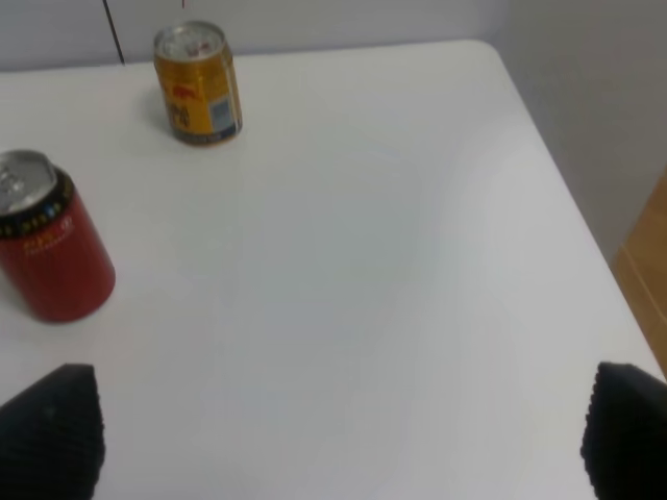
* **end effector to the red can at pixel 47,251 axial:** 0.27 meters
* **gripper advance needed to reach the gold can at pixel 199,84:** 0.43 meters
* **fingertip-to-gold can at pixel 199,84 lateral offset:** 0.10 meters to the left
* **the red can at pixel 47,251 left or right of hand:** left
